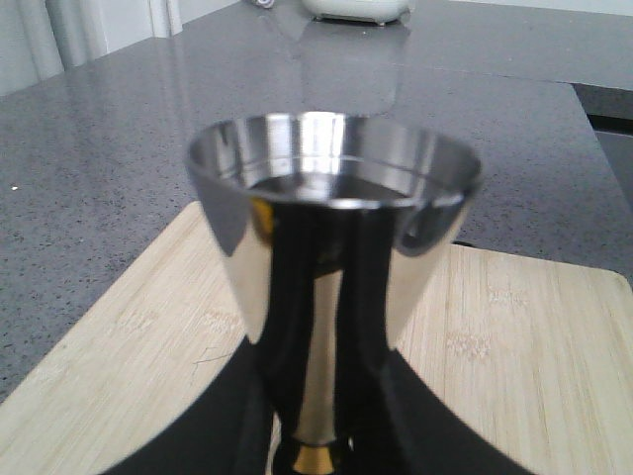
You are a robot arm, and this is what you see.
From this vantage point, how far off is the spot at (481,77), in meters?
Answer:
About 0.666 m from the camera.
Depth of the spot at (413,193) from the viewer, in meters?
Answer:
I'd say 0.099 m.
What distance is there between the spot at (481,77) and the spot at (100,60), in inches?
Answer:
They're about 20.3 in apart.
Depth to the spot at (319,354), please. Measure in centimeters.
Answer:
Depth: 7.4 cm.
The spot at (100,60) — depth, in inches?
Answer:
Looks like 26.1 in.
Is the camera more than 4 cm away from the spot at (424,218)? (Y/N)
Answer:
Y
